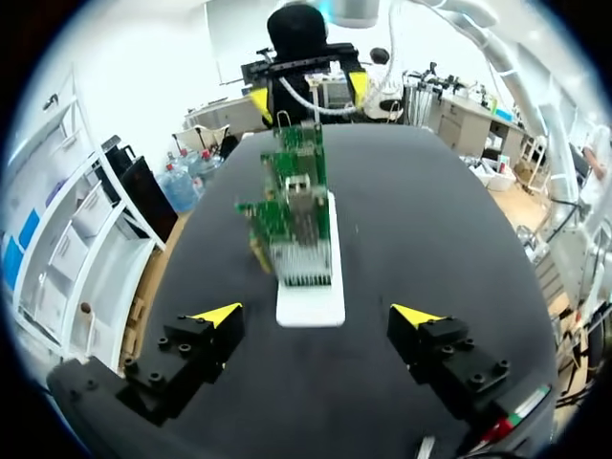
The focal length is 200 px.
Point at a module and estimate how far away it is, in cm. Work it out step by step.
Position in the image: (290, 222)
Opposite edges: (237, 208), (328, 203)
Apparent size = sqrt((328 - 237)^2 + (208 - 203)^2) = 91 px
Physical size ≈ 6.4 cm
Depth = focal length * physical size / apparent size = 200 * 6.4 / 91 = 14.1 cm
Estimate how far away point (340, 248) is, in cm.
28.3
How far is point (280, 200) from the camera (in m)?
0.13
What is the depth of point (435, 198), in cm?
33.9
